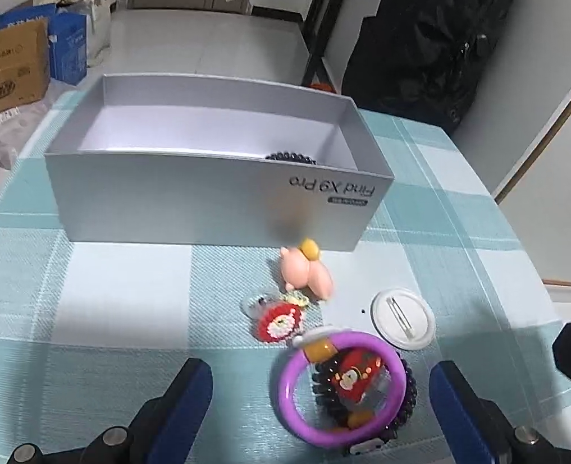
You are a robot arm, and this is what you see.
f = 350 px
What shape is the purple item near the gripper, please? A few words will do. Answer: A round ring
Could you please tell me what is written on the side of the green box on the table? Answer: The box is grey; it reads "Find X9 Pro".
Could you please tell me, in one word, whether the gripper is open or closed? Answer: Open
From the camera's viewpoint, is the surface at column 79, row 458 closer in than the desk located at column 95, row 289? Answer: Yes.
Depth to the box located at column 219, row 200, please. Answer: 172 millimetres.
